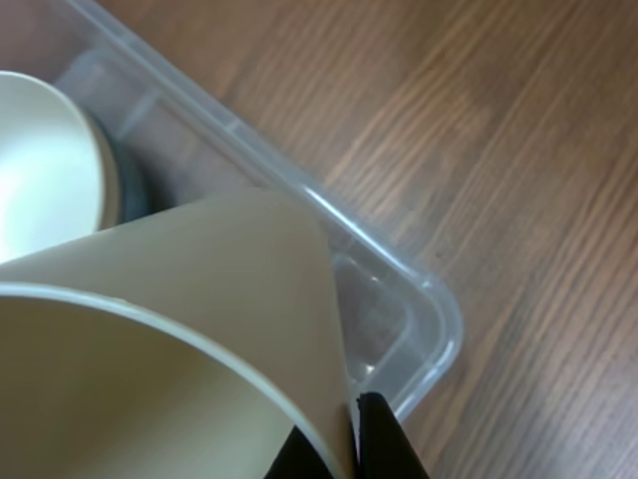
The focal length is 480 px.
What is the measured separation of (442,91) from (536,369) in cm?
21.5

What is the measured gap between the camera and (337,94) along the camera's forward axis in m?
0.373

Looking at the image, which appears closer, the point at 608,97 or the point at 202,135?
the point at 608,97

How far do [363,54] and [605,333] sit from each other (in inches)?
10.74

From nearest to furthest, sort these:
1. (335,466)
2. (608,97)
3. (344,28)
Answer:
(335,466) < (608,97) < (344,28)

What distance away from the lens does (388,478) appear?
2.37 inches

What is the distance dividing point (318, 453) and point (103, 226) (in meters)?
0.258

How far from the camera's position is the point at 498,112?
347mm

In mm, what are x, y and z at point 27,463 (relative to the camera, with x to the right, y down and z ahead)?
(-65, 50, 109)

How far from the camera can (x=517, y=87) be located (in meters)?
0.347

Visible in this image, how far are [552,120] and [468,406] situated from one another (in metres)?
0.216

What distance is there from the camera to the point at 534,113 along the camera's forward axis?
34.2 cm

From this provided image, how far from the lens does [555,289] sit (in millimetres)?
325

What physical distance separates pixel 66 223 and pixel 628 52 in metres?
0.433

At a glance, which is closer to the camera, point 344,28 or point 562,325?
point 562,325

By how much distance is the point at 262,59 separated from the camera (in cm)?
38.9

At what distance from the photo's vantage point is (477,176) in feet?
1.131

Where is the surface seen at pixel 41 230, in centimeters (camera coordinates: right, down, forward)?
(-20.3, -0.6, 36.2)

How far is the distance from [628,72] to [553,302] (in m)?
0.179

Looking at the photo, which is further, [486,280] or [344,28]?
[344,28]

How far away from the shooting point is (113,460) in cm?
12.7

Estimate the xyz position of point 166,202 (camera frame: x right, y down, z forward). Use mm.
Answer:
(-120, -29, 386)

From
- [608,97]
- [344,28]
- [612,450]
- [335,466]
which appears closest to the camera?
[335,466]
